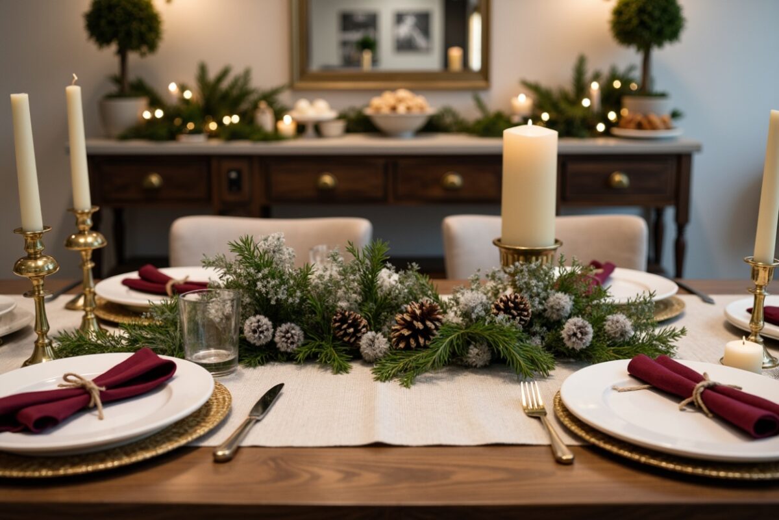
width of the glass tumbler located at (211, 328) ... 0.08 meters.
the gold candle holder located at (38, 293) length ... 0.17 meters.
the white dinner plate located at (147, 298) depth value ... 1.93 meters.
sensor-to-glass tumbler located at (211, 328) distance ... 1.59 meters.
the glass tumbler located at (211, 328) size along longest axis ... 0.11 meters.
